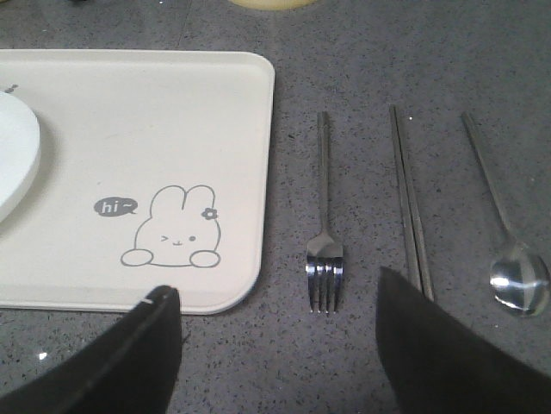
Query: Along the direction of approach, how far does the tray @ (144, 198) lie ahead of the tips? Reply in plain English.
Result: I'd say 200 mm.
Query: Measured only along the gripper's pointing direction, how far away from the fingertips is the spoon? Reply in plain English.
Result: About 143 mm.
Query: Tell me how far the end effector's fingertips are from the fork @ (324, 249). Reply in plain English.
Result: Roughly 176 mm.
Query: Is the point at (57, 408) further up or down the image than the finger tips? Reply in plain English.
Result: In the image, the point at (57, 408) appears further down.
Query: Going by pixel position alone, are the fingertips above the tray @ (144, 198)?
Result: No.
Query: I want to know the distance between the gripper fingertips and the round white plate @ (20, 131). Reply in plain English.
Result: I estimate 339 mm.
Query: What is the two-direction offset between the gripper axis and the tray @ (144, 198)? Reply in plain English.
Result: The alignment correction needed for the tray @ (144, 198) in the gripper's own frame is 101 mm to the left and 43 mm down.
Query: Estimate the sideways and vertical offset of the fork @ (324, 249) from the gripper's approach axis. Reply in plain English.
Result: It's 31 mm to the right and 65 mm down.
